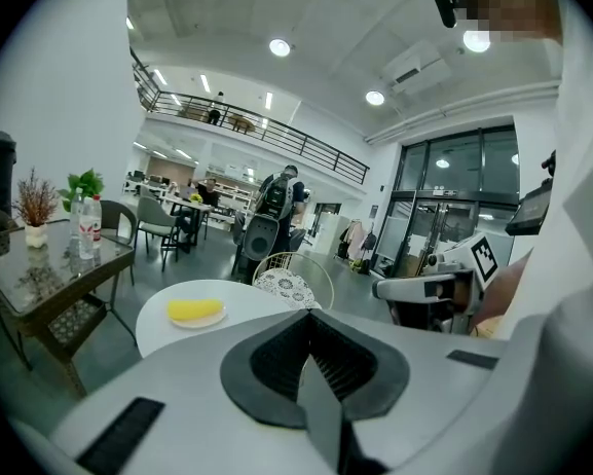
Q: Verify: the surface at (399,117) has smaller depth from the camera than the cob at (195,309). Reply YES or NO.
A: NO
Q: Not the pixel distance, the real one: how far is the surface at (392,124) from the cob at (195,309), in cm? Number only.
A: 630.7
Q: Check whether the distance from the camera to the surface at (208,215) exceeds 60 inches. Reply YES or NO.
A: YES
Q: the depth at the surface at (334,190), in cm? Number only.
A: 522.6
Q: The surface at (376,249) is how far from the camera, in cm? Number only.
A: 457.9
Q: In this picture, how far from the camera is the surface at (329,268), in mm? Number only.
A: 3885
